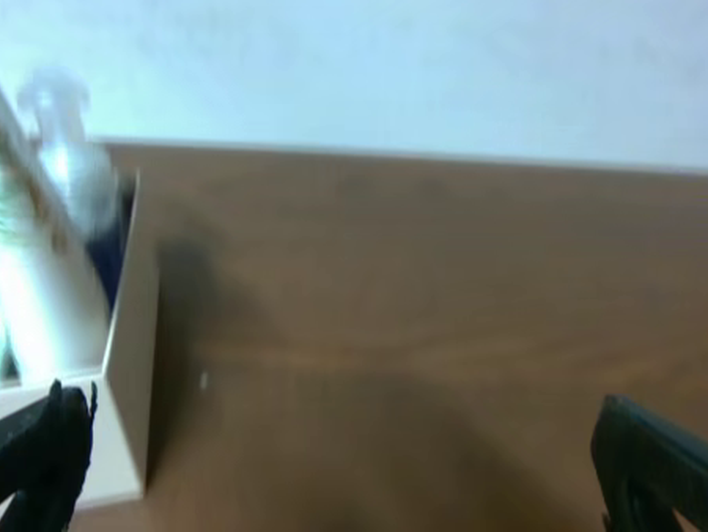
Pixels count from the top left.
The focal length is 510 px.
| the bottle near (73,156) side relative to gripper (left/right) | Left |
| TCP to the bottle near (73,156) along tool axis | 198mm |
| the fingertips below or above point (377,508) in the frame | Above |
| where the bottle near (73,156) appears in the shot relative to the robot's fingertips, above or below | Above |
